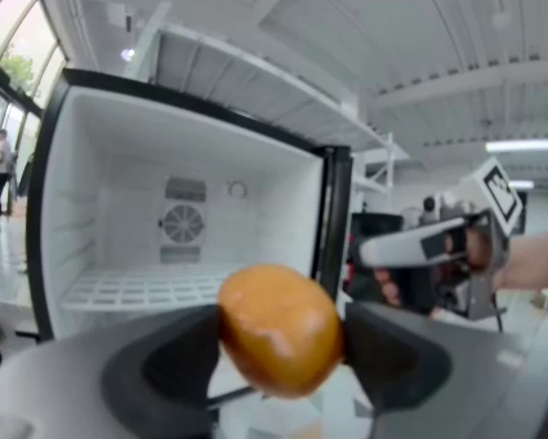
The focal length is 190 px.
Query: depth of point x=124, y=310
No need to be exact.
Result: About 19cm from the camera.
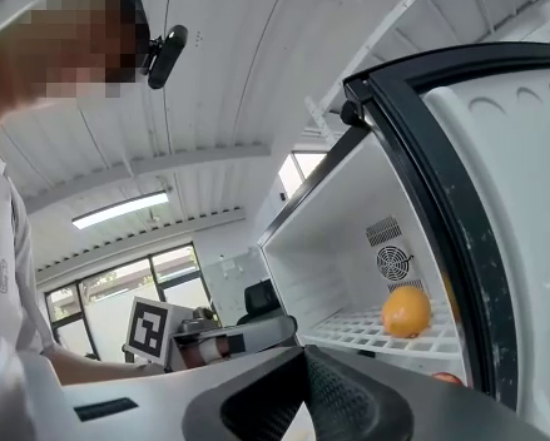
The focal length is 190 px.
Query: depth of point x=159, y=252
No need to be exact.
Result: About 354cm from the camera.
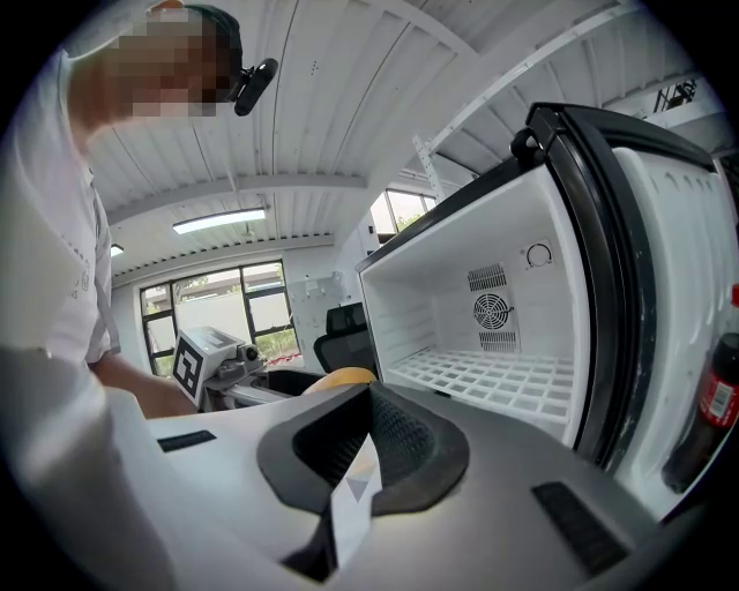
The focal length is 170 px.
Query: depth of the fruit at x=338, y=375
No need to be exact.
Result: About 17cm from the camera.
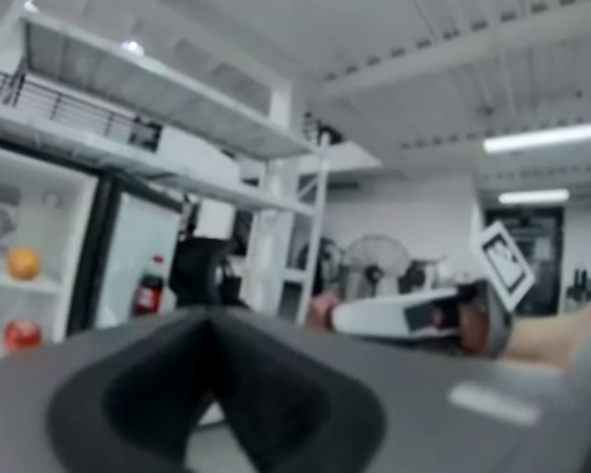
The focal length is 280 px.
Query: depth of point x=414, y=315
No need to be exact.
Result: About 22cm from the camera.
